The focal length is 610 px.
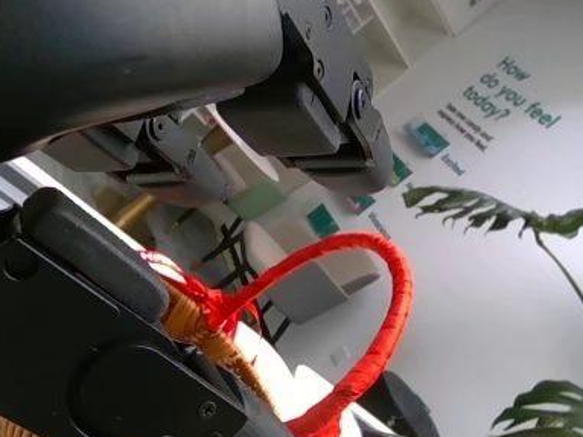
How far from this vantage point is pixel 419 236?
3.221 meters

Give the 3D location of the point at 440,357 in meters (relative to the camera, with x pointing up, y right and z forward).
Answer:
(-0.640, 0.687, 2.783)

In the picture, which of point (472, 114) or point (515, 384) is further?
point (472, 114)

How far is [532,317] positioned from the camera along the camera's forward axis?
8.631 ft

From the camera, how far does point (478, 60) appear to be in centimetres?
366.9

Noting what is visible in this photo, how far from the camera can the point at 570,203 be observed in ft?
9.212

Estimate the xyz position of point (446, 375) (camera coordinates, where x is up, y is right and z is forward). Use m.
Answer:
(-0.709, 0.700, 2.722)

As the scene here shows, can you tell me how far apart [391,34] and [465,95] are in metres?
0.674

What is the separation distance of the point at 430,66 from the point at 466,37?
0.279 m

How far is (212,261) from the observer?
3.407 metres

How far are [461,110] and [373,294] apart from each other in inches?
47.71

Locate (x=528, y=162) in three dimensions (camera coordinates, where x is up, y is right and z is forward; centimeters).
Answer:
(28.3, 119.3, 306.1)

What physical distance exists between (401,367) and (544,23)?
2.143 metres

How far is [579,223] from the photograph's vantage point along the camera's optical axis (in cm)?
192.2

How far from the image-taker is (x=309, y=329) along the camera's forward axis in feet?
10.902

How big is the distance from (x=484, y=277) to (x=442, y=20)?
185.4 centimetres

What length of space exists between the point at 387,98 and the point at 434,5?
63.0 cm

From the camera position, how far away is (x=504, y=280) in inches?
110.23

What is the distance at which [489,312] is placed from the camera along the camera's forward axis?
276.2cm
